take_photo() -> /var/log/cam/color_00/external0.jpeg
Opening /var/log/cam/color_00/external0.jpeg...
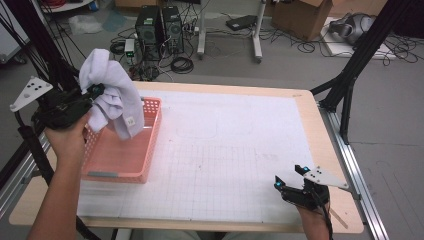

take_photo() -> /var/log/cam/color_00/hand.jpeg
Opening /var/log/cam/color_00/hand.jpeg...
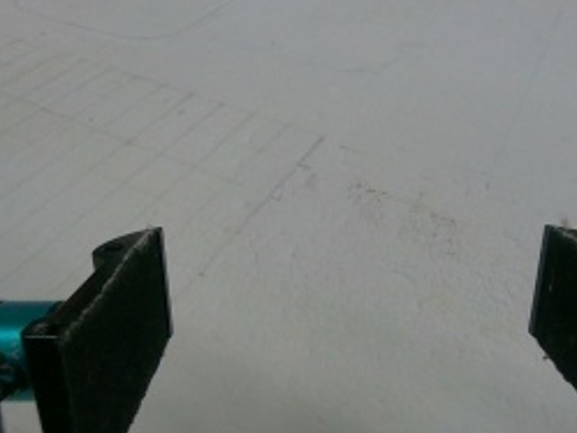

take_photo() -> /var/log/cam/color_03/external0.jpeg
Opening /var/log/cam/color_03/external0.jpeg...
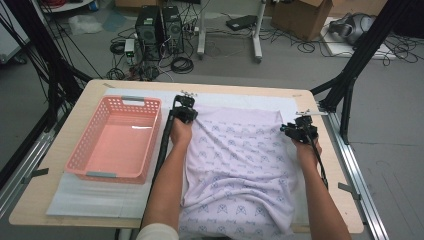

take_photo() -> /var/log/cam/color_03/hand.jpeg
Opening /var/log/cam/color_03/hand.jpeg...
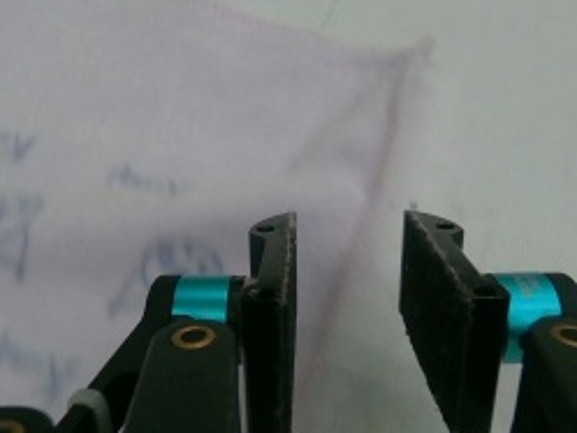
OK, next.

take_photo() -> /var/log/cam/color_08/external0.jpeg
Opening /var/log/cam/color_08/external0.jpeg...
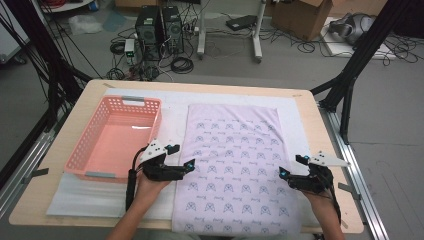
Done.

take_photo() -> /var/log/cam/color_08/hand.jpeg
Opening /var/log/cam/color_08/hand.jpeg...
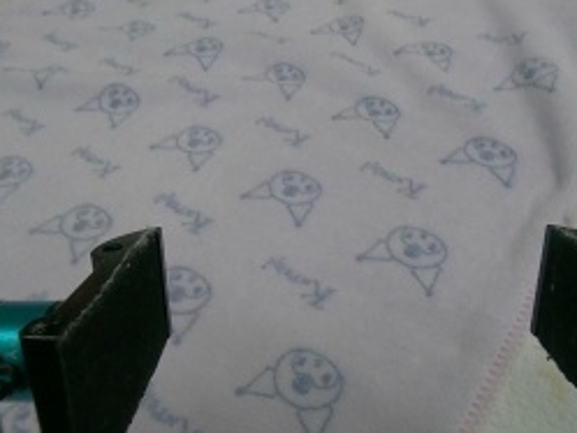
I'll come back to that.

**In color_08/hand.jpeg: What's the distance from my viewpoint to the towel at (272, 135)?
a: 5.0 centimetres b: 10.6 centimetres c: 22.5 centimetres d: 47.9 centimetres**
c: 22.5 centimetres

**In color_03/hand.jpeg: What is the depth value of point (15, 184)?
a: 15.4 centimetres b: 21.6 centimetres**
a: 15.4 centimetres

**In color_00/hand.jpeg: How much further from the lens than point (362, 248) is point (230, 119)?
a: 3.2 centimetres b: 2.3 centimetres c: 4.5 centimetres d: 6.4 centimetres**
d: 6.4 centimetres

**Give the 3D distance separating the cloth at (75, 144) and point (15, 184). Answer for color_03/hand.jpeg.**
2.1 centimetres

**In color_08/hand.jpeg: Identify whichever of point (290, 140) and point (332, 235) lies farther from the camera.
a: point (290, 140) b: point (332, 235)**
a: point (290, 140)

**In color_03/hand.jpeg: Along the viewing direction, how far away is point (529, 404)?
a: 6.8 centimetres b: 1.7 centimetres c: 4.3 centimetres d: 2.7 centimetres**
a: 6.8 centimetres

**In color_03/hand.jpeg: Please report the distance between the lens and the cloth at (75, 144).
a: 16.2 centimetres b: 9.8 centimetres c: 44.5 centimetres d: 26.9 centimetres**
a: 16.2 centimetres

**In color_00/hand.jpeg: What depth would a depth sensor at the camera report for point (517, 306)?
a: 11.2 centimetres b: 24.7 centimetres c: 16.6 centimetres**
c: 16.6 centimetres

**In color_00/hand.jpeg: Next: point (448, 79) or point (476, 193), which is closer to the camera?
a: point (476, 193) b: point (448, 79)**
a: point (476, 193)

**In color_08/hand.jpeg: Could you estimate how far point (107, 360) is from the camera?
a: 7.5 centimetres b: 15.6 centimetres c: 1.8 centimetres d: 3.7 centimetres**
a: 7.5 centimetres

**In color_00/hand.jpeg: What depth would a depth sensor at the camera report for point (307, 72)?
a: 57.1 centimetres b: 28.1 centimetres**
b: 28.1 centimetres

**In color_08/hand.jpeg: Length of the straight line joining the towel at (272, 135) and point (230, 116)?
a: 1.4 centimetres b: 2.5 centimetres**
b: 2.5 centimetres

